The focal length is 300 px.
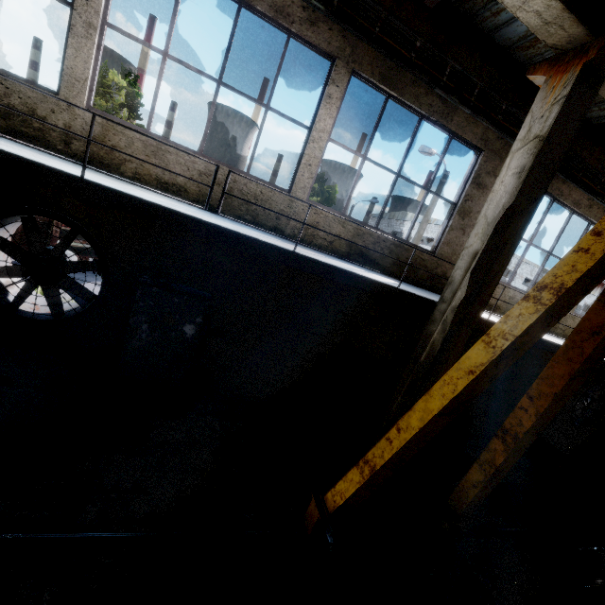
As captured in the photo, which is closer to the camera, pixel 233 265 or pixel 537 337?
pixel 537 337

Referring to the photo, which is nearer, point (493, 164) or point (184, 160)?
point (184, 160)

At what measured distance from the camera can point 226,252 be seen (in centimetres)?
635

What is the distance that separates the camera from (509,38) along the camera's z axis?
629 centimetres

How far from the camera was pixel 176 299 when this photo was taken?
19.2ft

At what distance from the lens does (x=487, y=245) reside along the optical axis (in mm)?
4426

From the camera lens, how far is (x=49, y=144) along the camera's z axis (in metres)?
5.03

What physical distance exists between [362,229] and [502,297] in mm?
5080

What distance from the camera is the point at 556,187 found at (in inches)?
320

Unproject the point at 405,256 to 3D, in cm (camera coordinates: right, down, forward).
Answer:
(256, -114, 755)

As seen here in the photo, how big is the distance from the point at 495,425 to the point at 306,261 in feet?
34.6

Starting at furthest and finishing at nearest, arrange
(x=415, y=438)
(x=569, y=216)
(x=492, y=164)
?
(x=569, y=216) > (x=492, y=164) > (x=415, y=438)

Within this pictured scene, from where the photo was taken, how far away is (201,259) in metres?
6.26

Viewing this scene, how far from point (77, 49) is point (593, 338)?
27.8 feet

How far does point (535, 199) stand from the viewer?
429 centimetres

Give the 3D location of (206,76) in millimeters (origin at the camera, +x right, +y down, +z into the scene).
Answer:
(-1702, -4017, 5367)

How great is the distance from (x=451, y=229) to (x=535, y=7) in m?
4.46

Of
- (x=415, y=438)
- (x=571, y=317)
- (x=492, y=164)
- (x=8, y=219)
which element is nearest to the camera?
(x=415, y=438)

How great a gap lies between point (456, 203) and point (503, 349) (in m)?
5.34

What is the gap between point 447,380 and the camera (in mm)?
3814

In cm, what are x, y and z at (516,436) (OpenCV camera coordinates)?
(321, 201, 454)

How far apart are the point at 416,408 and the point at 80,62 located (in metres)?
7.30

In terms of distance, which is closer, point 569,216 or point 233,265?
point 233,265
